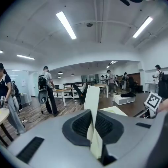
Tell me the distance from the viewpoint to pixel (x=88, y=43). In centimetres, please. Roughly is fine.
251 cm
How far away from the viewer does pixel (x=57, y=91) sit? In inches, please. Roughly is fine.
82 in
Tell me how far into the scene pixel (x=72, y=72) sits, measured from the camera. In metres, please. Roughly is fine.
5.07 m
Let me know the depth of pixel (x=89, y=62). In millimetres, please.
2739 mm
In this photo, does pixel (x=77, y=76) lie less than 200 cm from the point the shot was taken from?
no
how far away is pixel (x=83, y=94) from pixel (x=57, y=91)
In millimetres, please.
1162 mm
